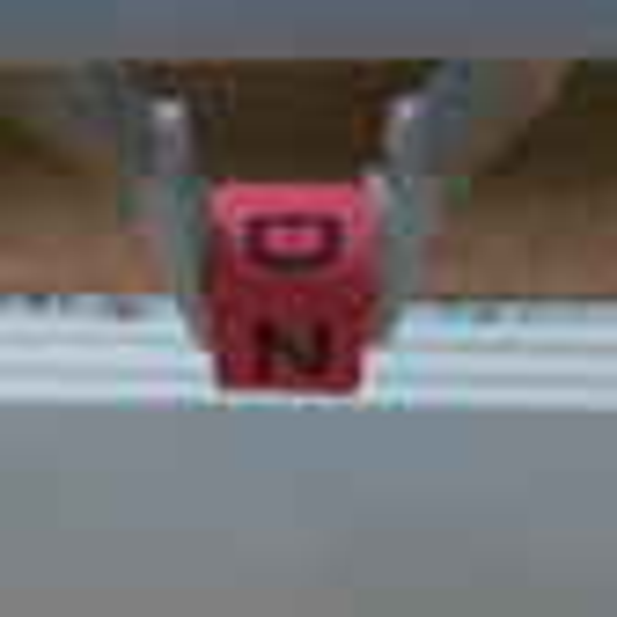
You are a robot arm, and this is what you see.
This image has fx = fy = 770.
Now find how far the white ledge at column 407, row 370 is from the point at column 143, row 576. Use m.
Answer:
Close to 0.112 m.
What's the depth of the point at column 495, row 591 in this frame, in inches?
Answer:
7.6 in or so.
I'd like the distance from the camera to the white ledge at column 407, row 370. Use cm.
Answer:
The depth is 26.6 cm.
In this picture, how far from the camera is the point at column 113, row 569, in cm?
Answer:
Maybe 19.9 cm.
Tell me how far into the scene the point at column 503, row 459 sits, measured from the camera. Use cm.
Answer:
Roughly 23.2 cm.
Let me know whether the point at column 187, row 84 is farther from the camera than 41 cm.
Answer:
yes
